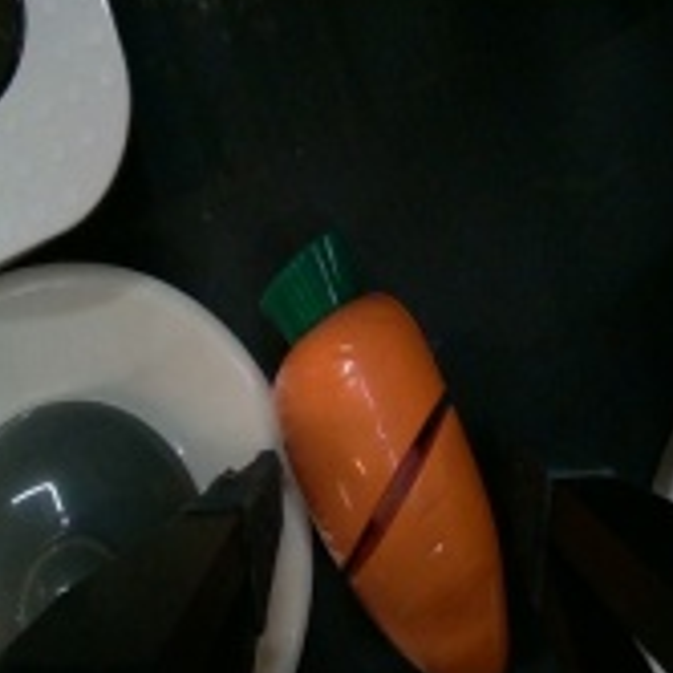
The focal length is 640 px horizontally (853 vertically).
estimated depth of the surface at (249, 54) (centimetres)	14.4
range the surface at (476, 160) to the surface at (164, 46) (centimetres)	7.1
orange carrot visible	yes
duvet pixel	can't see any duvet
